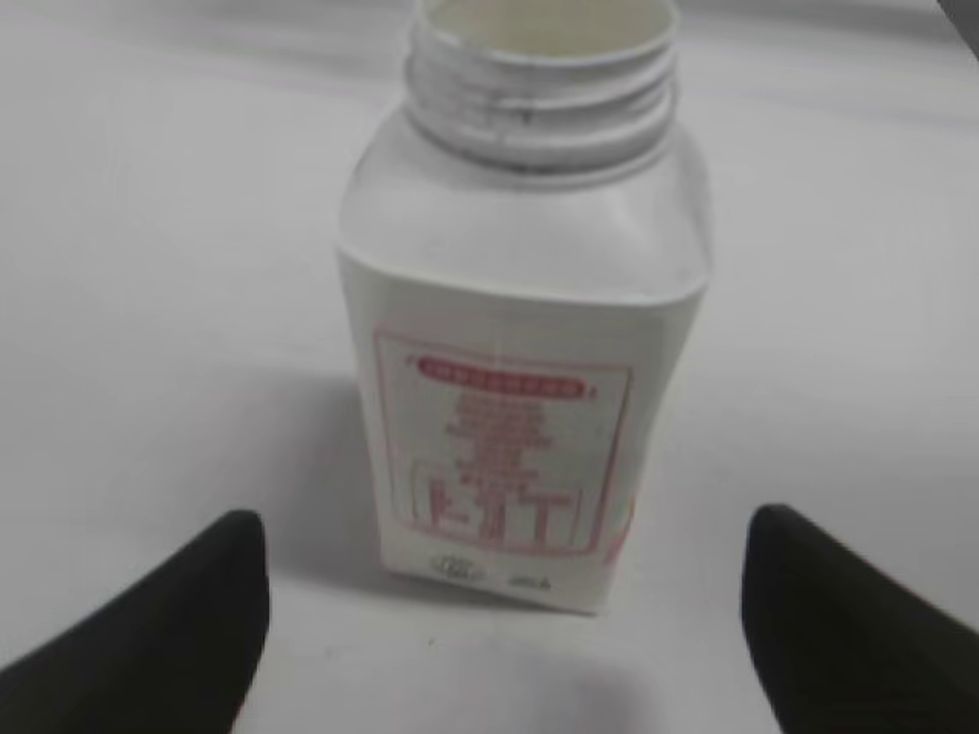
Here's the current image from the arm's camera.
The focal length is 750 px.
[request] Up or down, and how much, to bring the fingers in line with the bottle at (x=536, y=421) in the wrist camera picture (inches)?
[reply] 0.9 inches up
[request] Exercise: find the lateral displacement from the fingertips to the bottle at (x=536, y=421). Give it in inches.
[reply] 0.2 inches to the right
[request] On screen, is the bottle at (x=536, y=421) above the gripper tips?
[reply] yes
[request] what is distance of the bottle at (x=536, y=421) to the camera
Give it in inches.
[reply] around 4.3 inches
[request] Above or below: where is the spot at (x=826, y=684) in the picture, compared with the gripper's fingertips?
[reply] below
